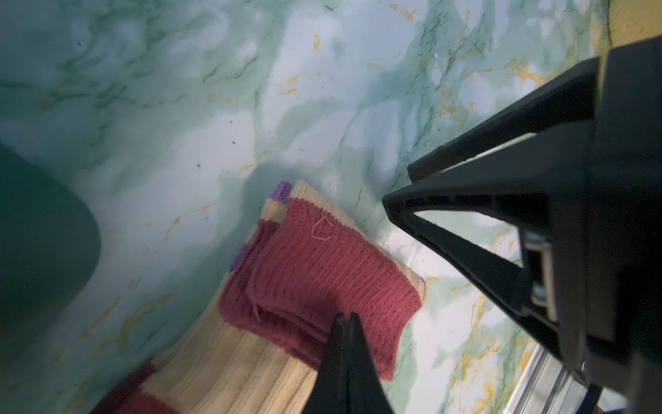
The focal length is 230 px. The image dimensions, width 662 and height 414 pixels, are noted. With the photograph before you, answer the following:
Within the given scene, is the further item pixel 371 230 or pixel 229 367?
pixel 371 230

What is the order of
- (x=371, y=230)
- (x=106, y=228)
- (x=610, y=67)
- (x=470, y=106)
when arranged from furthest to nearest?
(x=470, y=106), (x=371, y=230), (x=106, y=228), (x=610, y=67)

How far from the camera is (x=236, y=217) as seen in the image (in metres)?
0.109

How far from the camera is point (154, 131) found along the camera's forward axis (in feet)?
0.321

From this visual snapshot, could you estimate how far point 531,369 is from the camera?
177 mm

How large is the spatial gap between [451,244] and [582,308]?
1.70 inches

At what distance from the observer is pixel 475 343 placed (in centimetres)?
15.8

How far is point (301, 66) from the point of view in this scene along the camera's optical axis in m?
0.118

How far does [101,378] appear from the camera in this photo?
0.093m

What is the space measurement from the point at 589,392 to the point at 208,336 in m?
0.276

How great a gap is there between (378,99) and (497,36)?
10.8 cm

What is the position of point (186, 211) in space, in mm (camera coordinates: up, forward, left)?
(-8, 102, 70)

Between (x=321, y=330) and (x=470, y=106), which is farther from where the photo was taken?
(x=470, y=106)

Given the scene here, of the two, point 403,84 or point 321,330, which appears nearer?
point 321,330

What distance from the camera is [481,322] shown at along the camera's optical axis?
0.160m

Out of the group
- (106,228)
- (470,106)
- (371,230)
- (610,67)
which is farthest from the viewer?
(470,106)

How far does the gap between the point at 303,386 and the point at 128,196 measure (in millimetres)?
110

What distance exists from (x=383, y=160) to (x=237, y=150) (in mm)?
78

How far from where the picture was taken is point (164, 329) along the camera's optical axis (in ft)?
0.326

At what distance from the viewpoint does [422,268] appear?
14.3 cm

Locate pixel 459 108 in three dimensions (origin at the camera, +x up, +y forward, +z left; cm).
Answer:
(5.1, 15.3, -7.6)

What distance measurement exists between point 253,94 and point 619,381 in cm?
15.1

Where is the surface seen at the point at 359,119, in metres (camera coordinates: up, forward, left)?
(0.037, 0.129, -0.008)
